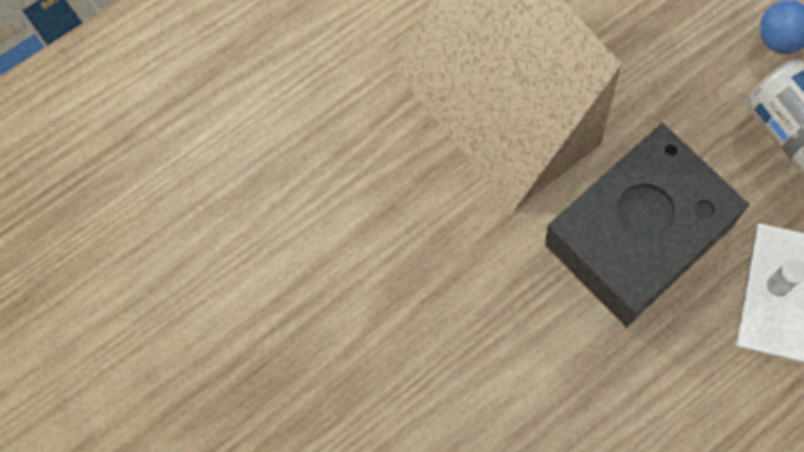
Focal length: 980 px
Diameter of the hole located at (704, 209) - 0.014m
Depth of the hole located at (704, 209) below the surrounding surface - 0.005m
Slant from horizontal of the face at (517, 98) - 57 deg
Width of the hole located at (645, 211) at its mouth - 0.042m
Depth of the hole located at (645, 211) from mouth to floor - 0.007m
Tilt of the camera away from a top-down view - 18 deg
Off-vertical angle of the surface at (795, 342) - 90 deg
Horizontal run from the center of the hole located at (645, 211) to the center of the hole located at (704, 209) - 0.042m
